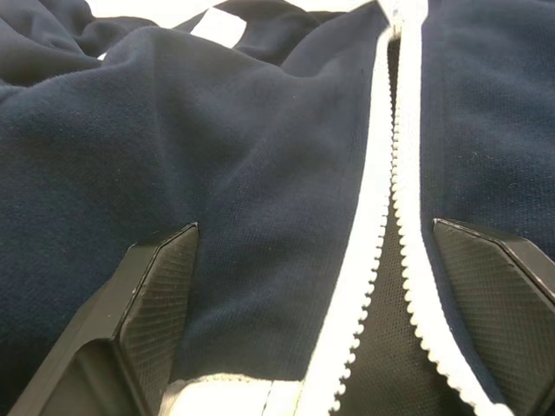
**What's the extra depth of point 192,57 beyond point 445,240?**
approximately 24 millimeters

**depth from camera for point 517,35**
approximately 132 millimeters

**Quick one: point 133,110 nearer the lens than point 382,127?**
yes

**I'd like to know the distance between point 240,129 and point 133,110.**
approximately 33 millimeters

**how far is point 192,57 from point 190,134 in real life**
approximately 30 millimeters

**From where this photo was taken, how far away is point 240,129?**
approximately 113 millimeters

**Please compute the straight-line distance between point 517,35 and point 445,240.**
approximately 98 millimeters

